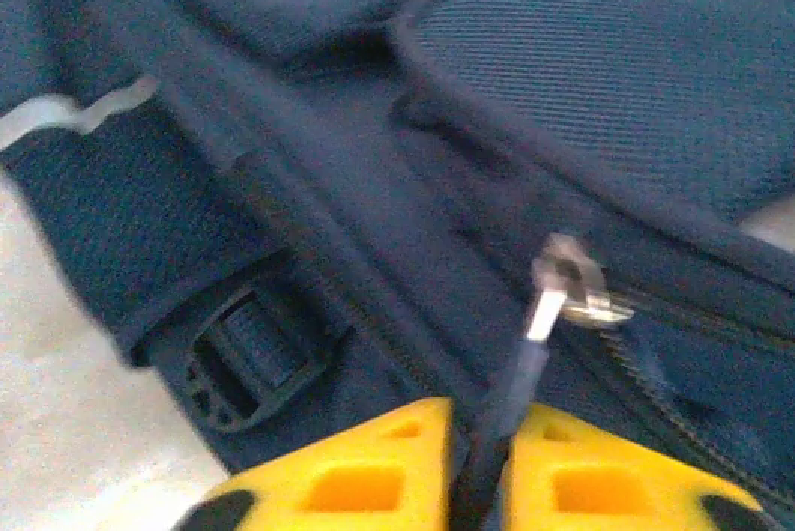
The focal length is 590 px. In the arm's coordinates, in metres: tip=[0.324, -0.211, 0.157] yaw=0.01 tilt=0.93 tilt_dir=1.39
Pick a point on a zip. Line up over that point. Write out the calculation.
Zip: at (592, 309)
Where the gripper would land: (476, 433)
Error right in the image ≈ 0.012 m
Error up in the image ≈ 0.015 m
Image right, in the arm's axes = (cos(yaw), sin(yaw)) = (cos(0.01), sin(0.01)) = (1.000, 0.010)
Image up, in the arm's axes = (-sin(yaw), cos(yaw)) = (-0.010, 1.000)
Move = error right × image right + error up × image up = 0.012 × (1.000, 0.010) + 0.015 × (-0.010, 1.000) = (0.012, 0.015) m
Goal = tip + move = (0.324, -0.211) + (0.012, 0.015) = (0.336, -0.196) m
Distance to move = √(0.012² + 0.015²) = 0.019 m
Lined up before moving (within 0.02 m)? 0.019 < 0.02, so yes
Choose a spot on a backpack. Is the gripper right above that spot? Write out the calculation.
Backpack: at (322, 250)
Where the gripper would land: (476, 433)
Error right in the image ≈ -0.028 m
Error up in the image ≈ 0.039 m
Image right, in the arm's axes = (cos(yaw), sin(yaw)) = (cos(0.01), sin(0.01)) = (1.000, 0.010)
Image up, in the arm's axes = (-sin(yaw), cos(yaw)) = (-0.010, 1.000)
Move = error right × image right + error up × image up = -0.028 × (1.000, 0.010) + 0.039 × (-0.010, 1.000) = (-0.028, 0.039) m
Goal = tip + move = (0.324, -0.211) + (-0.028, 0.039) = (0.296, -0.172) m
Distance to move = √((-0.028)² + 0.039²) = 0.048 m
Lined up (within 0.02 m)? 0.048 ≥ 0.02, so no
